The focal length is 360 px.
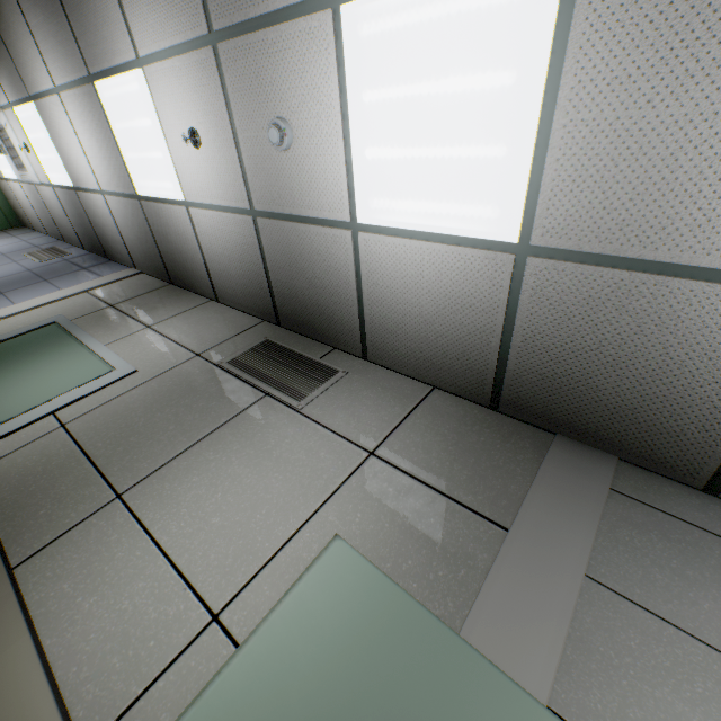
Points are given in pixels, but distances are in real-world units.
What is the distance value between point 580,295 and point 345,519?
1.47 metres

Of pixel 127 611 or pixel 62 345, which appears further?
pixel 62 345

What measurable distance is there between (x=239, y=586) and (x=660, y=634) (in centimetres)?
156

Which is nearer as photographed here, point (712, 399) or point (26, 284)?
point (712, 399)

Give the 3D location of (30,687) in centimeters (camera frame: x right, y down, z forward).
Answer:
(-112, 111, 123)

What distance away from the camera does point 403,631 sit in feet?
3.75

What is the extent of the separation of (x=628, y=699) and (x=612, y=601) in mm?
290

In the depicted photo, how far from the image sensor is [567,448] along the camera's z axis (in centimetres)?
190

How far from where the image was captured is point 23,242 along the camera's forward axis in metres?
6.89

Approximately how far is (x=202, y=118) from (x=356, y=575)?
304 centimetres

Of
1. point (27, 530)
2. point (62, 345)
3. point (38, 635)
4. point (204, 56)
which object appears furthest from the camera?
point (62, 345)

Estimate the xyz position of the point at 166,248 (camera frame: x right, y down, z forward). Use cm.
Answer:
(-217, -125, 402)

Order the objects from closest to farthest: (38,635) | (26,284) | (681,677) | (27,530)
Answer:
1. (681,677)
2. (38,635)
3. (27,530)
4. (26,284)

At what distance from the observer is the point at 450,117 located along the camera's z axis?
1567 mm

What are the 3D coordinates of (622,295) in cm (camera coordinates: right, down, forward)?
(108, -27, 148)

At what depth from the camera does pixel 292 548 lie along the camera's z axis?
1.61 meters

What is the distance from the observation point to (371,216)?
2.08 meters

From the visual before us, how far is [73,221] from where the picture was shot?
5.68m

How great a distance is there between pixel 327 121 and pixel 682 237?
172 centimetres

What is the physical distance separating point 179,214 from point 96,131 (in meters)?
1.40

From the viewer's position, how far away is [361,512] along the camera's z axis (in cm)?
173

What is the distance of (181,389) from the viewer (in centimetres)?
265
